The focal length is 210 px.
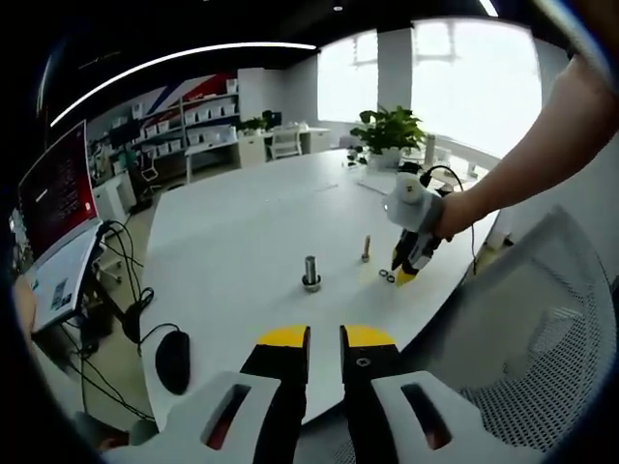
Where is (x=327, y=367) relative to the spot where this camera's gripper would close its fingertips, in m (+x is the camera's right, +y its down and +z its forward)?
(0.013, 0.139, 0.124)

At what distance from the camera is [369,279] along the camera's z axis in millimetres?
393

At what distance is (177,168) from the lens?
3215 millimetres

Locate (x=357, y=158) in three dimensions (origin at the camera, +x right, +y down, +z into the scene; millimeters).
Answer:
(203, -422, 1058)

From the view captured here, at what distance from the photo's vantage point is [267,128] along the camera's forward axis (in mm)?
2071

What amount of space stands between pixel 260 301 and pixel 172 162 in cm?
424.1

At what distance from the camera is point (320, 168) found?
100.7 centimetres

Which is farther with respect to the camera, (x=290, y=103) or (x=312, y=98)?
(x=290, y=103)

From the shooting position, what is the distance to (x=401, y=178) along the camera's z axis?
257 millimetres

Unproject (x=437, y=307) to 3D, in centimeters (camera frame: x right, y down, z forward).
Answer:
(22.1, 13.7, 32.3)

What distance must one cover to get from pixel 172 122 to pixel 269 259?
4.46 m

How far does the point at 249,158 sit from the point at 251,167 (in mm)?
1101

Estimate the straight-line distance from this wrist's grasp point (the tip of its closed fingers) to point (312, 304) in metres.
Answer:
0.23

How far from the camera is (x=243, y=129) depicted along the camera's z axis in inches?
81.83

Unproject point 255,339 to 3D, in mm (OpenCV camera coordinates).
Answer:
(-103, 167, 284)

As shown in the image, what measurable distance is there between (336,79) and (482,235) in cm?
445.5

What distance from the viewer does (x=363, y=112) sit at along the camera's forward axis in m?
1.06

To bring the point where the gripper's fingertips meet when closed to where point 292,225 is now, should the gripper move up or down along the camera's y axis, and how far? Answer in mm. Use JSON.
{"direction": "up", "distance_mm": 76}

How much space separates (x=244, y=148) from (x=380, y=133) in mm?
1511

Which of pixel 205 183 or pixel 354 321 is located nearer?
pixel 354 321

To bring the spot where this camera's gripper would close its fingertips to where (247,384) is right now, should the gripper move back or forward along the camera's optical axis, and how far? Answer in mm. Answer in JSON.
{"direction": "back", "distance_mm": 69}

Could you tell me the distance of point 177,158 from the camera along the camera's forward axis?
10.288 ft

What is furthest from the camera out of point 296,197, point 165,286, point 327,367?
point 296,197

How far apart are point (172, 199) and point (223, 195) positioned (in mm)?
303

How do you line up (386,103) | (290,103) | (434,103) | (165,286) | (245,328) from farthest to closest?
(290,103) > (386,103) > (434,103) > (165,286) > (245,328)

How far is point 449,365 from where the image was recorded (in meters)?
0.23

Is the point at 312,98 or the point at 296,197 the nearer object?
the point at 296,197
